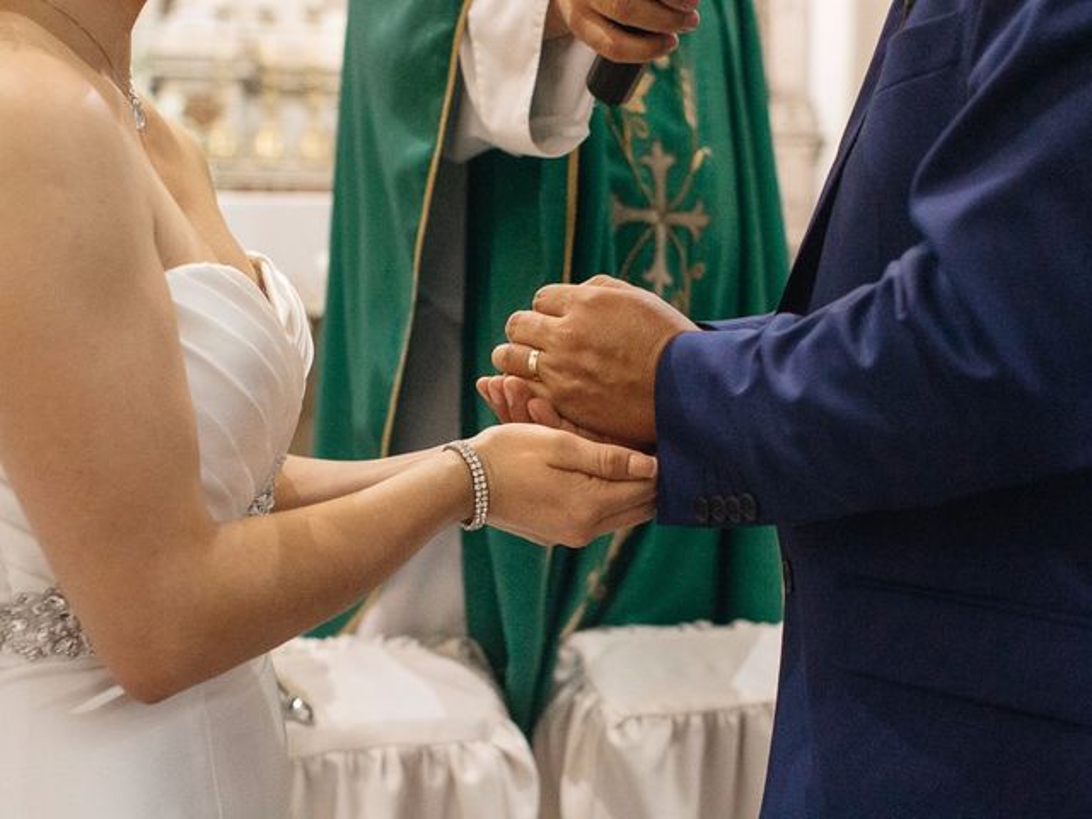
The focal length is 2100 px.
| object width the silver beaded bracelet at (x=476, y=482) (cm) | 1 |
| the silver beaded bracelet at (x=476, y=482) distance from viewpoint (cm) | 139 |
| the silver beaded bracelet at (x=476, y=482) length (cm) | 6 |
